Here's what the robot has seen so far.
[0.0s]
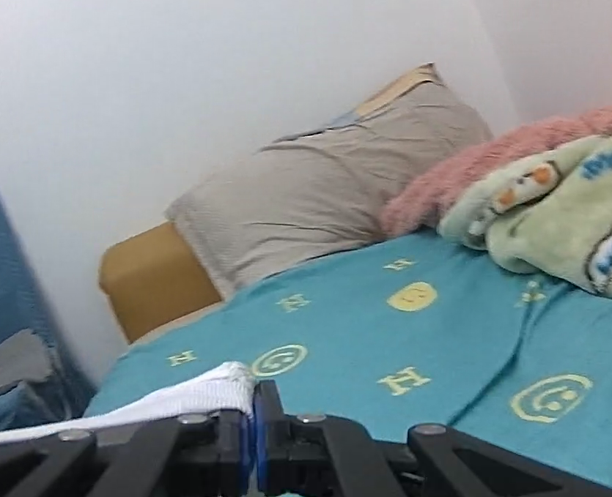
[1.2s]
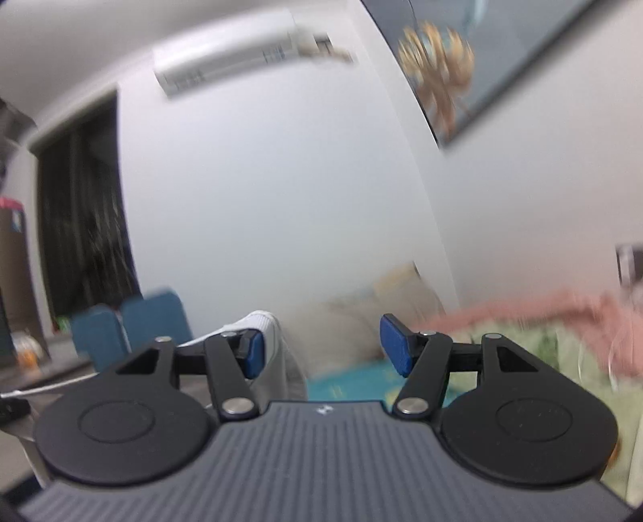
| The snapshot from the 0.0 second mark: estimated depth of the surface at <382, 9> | 1227mm |
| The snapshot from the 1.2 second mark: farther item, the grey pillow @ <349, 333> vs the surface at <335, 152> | the surface at <335, 152> |
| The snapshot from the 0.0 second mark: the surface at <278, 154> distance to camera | 1112mm |
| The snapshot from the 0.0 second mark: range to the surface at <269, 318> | 862mm |
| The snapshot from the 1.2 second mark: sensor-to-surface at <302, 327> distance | 1162mm |
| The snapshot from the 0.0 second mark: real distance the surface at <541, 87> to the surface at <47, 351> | 1286mm |
